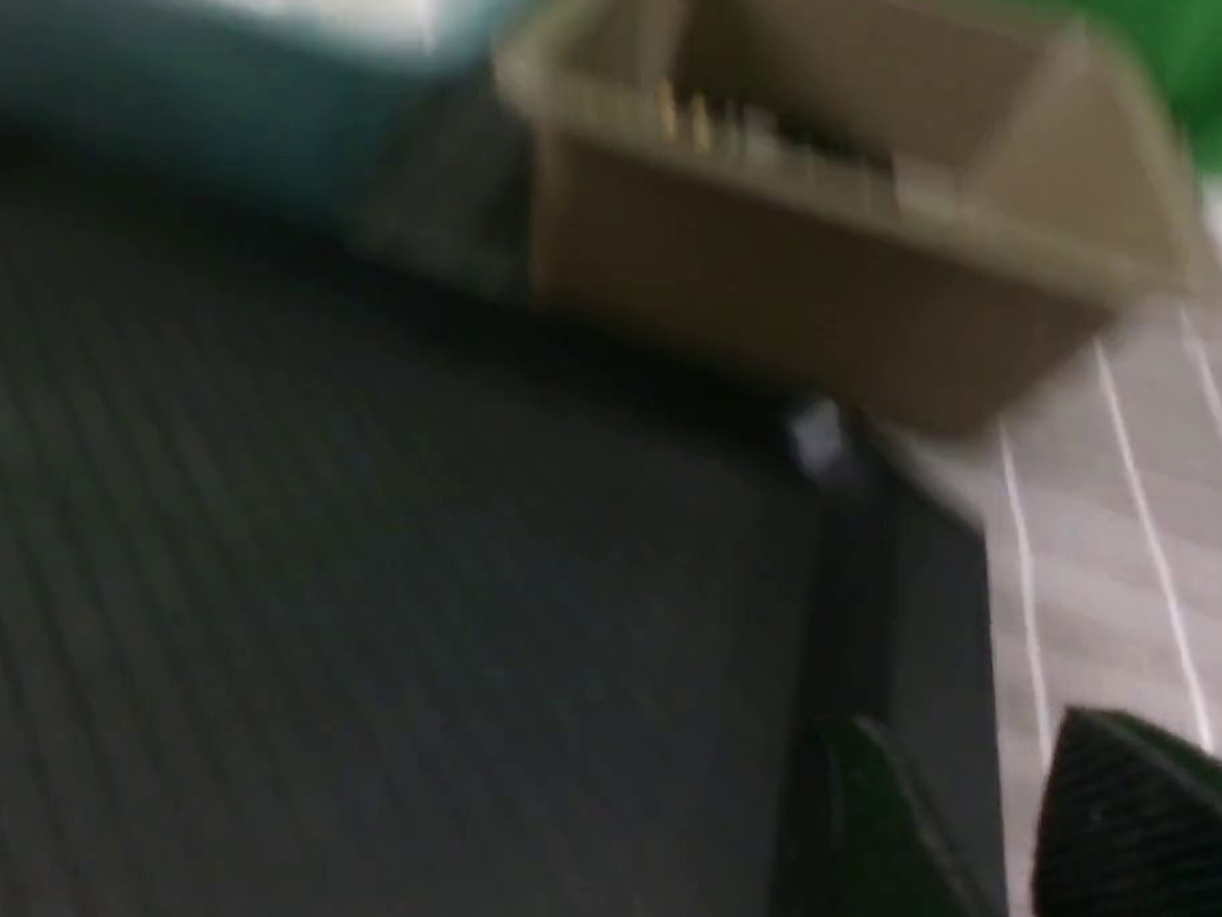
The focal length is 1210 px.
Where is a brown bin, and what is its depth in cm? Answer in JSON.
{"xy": [824, 251], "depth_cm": 35.8}
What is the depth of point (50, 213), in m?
0.400
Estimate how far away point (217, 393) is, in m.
0.345
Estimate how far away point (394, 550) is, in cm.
31.1
